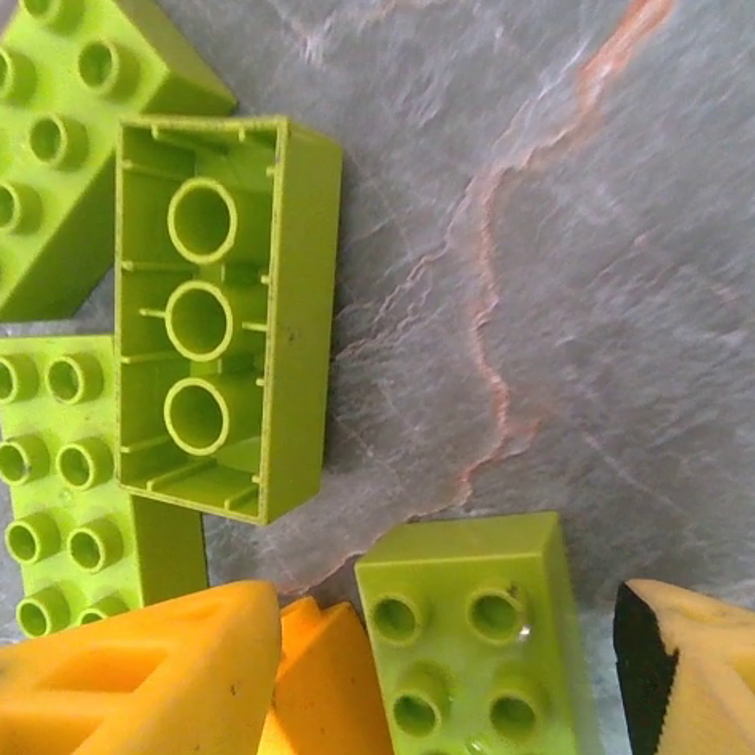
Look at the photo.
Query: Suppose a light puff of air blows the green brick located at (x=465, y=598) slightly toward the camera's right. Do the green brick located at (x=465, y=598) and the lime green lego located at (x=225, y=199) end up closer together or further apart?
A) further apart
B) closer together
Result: A
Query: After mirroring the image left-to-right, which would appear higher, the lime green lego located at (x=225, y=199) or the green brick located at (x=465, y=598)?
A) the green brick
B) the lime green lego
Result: B
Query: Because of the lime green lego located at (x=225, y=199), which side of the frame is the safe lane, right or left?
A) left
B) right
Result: B
